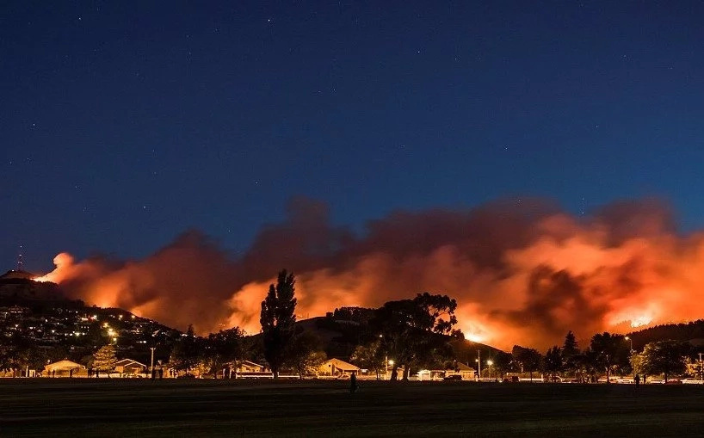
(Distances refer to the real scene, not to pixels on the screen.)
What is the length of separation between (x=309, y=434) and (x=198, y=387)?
155 ft

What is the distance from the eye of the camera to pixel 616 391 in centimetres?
5806

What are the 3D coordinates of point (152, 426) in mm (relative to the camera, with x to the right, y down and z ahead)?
(-5621, 5852, 21453)

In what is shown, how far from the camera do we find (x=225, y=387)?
6462cm

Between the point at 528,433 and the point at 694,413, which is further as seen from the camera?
the point at 694,413

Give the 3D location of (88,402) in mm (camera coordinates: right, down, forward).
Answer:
(-12630, 8777, 36406)

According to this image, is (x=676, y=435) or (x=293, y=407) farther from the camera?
(x=293, y=407)

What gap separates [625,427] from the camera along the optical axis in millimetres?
21188

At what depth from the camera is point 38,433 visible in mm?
19375

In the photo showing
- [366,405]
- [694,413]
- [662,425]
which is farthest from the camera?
[366,405]

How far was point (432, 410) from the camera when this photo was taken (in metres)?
29.3

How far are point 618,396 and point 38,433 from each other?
37713 millimetres

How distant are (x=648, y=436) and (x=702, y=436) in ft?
4.12

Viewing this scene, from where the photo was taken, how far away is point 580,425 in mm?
21734

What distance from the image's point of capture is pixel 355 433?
1923 cm

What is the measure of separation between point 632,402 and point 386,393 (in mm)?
17162

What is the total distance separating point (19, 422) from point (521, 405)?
2066 centimetres

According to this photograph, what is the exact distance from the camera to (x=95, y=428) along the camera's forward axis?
20.9 meters

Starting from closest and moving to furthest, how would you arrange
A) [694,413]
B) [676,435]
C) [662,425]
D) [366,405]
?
[676,435]
[662,425]
[694,413]
[366,405]

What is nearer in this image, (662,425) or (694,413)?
(662,425)

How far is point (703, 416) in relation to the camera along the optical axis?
84.8 ft

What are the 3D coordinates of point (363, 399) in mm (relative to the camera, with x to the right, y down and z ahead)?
(609, 9471, 39844)

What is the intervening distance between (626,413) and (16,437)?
67.1 feet
